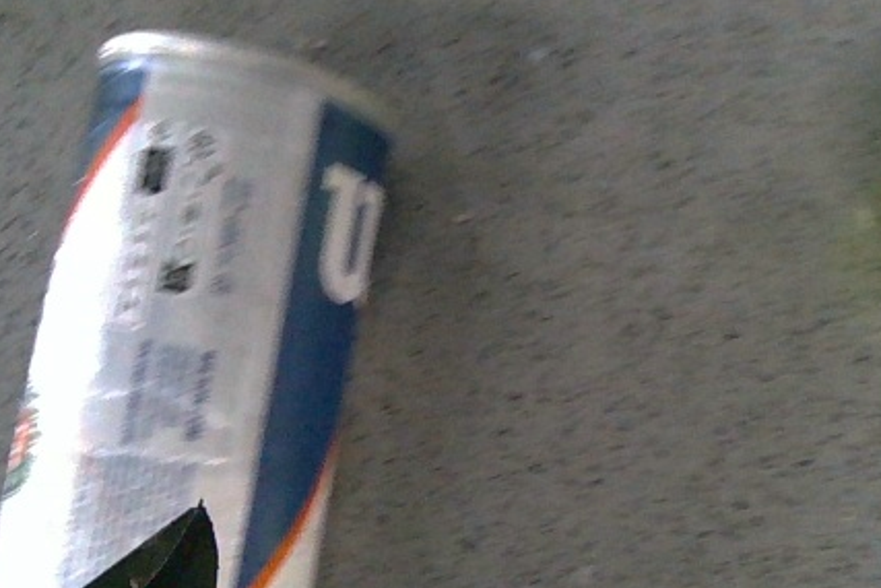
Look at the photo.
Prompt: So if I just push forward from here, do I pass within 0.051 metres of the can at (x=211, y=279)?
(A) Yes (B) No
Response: (B)

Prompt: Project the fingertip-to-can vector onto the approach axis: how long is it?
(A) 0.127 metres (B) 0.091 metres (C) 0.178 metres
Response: (B)

